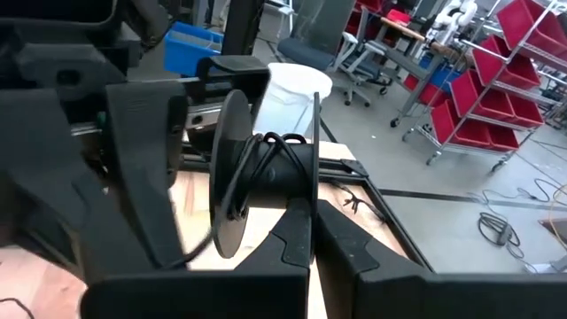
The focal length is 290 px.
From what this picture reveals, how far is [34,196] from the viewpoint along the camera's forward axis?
7.8cm

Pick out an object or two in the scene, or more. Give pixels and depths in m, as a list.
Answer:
- small black spool (252,181): 0.122 m

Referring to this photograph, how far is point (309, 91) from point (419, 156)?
1854 mm

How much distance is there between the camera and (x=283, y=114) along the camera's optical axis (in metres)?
1.796

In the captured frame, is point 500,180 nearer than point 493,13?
No

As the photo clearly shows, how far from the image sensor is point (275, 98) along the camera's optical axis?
5.679ft

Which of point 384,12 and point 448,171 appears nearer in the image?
point 448,171

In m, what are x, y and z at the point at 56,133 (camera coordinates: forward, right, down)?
(0.084, -0.068, -0.008)

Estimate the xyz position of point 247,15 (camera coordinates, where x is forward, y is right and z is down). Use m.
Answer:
(0.433, -0.056, -0.221)

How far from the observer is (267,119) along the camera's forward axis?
184.4 centimetres

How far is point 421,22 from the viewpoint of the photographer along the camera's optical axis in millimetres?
3581

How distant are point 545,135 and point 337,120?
14.390 ft

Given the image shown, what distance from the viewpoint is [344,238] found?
73 mm

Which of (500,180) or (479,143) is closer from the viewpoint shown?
(479,143)

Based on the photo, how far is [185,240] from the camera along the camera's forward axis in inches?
17.03

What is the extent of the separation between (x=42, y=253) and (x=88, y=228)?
0.131 feet

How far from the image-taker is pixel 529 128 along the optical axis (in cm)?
308.1

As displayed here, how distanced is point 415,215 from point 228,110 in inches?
90.61
